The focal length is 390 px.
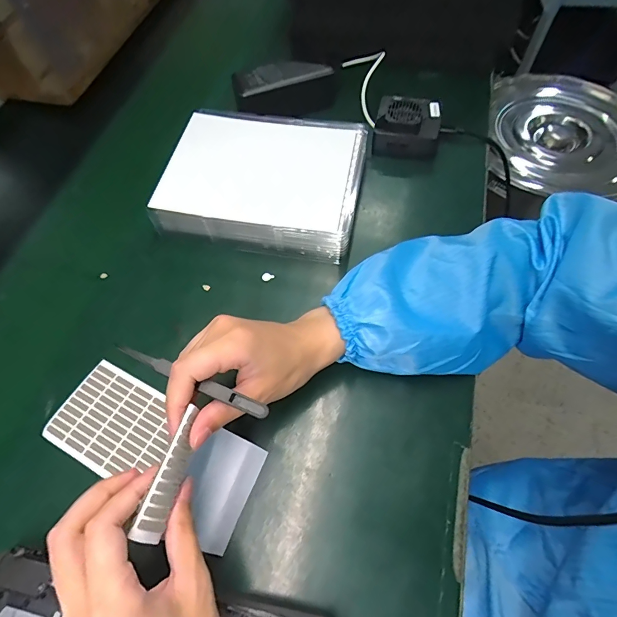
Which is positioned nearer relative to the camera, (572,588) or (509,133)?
(572,588)

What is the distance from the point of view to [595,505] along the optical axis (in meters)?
0.427

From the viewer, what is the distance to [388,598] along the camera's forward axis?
11.07 inches

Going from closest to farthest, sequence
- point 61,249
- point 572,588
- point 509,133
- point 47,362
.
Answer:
point 572,588 < point 47,362 < point 61,249 < point 509,133

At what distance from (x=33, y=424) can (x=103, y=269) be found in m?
0.166

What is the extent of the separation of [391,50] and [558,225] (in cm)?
37.4

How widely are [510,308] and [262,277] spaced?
0.791 ft

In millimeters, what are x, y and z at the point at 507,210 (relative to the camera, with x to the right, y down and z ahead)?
(426, -209, 841)

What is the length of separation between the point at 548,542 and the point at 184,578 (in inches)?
15.50

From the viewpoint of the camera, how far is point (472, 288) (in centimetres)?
33.0

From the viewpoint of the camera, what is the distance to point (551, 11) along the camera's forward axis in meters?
1.125

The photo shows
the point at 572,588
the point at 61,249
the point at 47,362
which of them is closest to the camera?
the point at 572,588

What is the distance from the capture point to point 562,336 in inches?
12.40

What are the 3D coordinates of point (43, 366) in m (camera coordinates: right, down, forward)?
(-0.256, 0.056, 0.379)

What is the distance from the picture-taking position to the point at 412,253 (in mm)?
363

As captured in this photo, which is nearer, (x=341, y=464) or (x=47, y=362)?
(x=341, y=464)

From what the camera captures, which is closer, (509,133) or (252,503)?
(252,503)

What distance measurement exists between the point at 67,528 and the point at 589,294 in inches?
14.27

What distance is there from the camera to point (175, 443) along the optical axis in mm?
246

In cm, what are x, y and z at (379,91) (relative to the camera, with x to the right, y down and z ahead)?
(10.8, -32.9, 59.5)

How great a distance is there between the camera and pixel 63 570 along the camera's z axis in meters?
0.201

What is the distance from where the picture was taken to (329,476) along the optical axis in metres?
0.317

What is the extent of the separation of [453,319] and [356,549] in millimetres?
193
